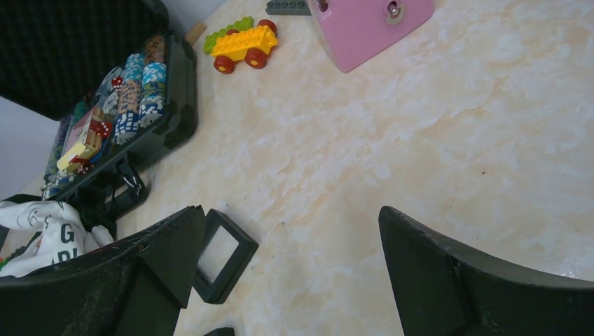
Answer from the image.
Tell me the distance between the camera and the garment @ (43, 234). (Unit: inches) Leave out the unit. 16.3
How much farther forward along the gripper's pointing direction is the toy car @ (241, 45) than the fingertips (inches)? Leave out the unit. 12.3
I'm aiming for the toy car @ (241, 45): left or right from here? left
